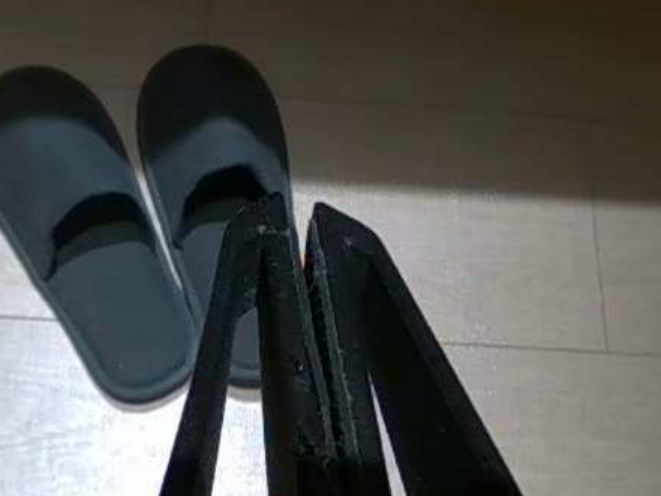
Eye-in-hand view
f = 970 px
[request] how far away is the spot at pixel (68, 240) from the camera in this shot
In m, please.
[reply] Estimated at 0.682 m.
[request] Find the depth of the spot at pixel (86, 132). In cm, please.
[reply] The depth is 68.0 cm.
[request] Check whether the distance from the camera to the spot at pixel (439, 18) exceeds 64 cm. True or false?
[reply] True
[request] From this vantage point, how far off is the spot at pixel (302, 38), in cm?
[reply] Maybe 80.6 cm.
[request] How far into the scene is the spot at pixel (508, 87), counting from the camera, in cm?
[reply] The depth is 81.8 cm.
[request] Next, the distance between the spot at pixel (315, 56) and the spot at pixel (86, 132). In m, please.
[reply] Around 0.215 m.
